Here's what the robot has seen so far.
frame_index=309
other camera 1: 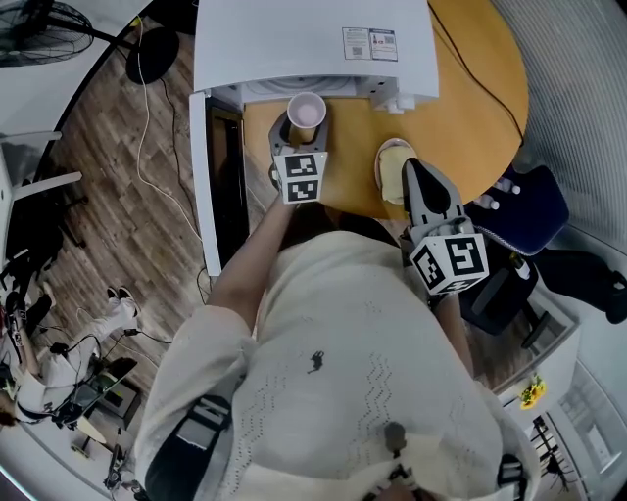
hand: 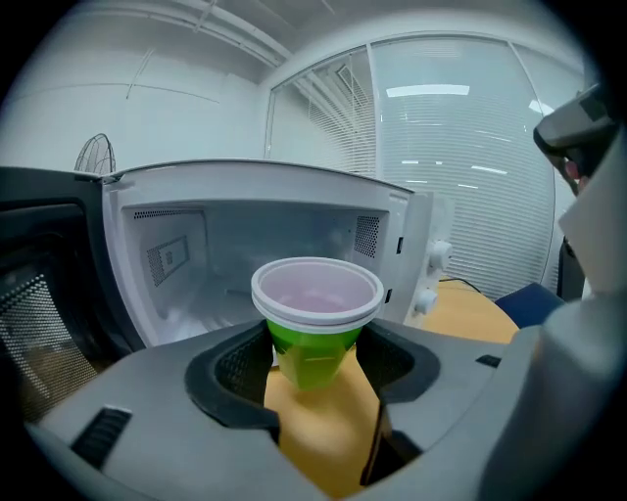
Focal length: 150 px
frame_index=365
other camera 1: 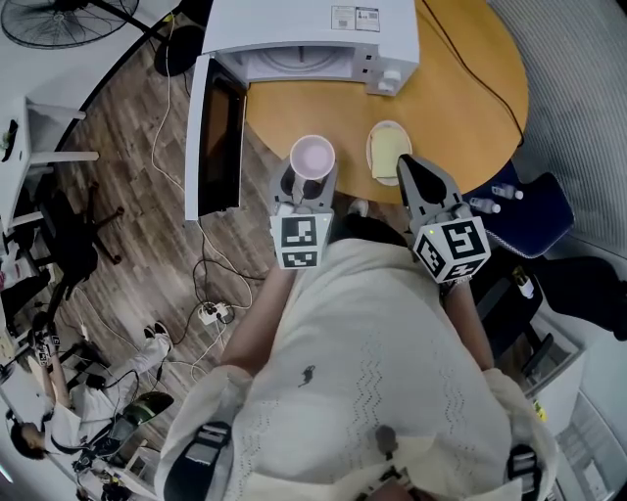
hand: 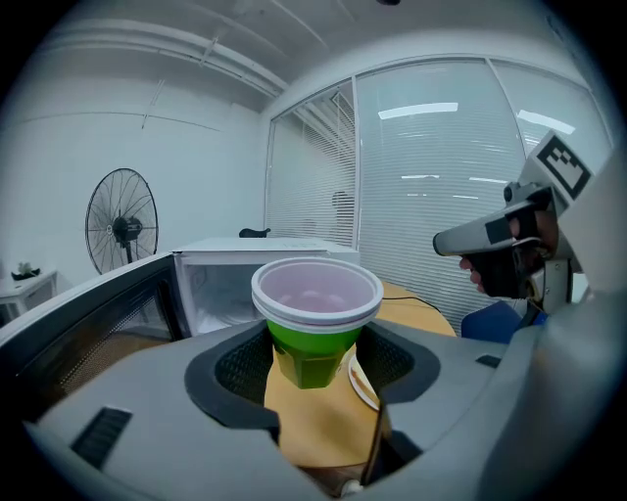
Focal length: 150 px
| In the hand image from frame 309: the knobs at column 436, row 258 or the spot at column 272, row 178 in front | spot at column 272, row 178 |
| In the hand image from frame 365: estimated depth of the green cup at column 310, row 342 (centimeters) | 6 |
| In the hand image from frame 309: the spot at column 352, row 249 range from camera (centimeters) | 26 |
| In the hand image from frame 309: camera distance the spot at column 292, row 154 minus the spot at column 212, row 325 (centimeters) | 107 |
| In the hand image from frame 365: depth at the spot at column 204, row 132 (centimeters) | 129 |
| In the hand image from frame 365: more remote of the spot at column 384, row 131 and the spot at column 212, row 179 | spot at column 212, row 179 |
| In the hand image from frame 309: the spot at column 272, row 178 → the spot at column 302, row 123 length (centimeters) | 153 |
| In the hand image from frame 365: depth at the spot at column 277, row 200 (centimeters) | 170 |
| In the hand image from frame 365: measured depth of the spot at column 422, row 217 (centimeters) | 81 |
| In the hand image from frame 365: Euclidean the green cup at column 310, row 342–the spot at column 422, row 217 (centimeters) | 104 |
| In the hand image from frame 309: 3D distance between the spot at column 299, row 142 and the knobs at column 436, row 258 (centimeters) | 147 |
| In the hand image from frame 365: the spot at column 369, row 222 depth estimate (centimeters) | 103 |
